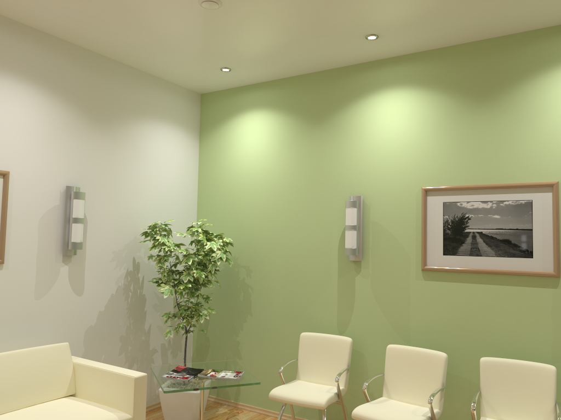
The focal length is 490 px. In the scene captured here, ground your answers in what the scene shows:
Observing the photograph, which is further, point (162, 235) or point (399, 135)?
point (162, 235)

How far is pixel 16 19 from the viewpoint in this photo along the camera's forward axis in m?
3.72

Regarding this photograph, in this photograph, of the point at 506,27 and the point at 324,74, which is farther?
the point at 324,74

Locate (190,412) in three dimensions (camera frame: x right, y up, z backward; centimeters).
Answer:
(-82, -184, -442)

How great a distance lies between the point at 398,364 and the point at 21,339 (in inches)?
116

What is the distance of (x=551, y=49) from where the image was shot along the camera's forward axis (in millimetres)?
3628

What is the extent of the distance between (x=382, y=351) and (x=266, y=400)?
1.34 m

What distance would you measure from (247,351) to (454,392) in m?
2.03

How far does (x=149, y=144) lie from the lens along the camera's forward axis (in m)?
4.86

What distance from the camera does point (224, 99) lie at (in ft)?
17.4

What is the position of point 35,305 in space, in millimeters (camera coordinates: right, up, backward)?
(-1936, -759, -3836)

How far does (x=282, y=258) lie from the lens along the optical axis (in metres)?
4.77

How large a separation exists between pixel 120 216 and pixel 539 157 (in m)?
3.58

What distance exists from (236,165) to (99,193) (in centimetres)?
145

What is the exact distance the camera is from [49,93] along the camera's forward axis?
3.97m

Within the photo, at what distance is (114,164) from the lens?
4.50m

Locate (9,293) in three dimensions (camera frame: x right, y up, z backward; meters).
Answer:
(-2.05, -0.63, -3.67)

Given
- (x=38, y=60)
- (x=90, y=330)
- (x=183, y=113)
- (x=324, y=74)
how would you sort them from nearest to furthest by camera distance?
(x=38, y=60) → (x=90, y=330) → (x=324, y=74) → (x=183, y=113)

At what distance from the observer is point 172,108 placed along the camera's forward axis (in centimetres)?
513

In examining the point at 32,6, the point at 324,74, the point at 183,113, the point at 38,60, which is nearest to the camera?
the point at 32,6

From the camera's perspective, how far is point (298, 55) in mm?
4315

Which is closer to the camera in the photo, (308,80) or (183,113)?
(308,80)

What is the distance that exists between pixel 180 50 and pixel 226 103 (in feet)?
3.65
